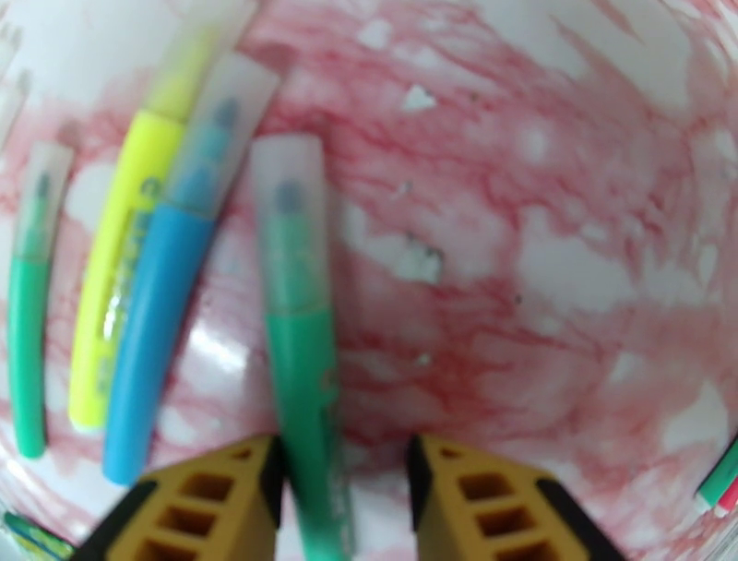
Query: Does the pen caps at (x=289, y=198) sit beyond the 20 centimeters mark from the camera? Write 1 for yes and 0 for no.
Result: 0
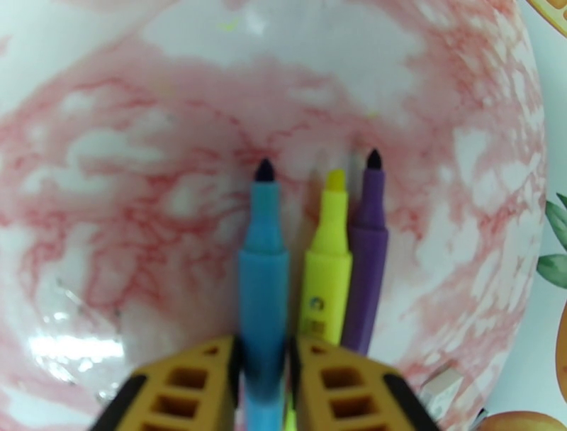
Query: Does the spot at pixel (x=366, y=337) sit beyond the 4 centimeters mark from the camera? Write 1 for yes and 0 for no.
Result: 1
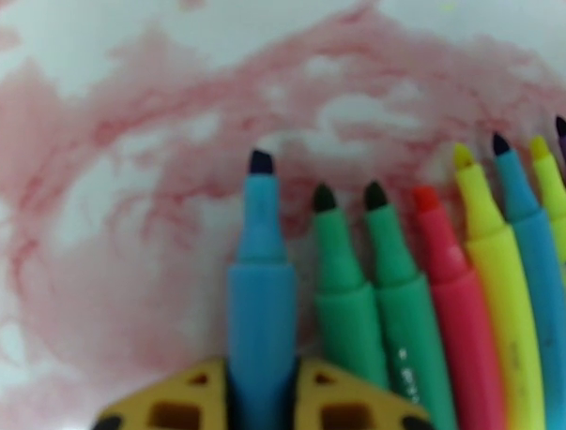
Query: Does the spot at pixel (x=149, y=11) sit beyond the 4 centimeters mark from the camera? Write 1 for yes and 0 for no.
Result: 1
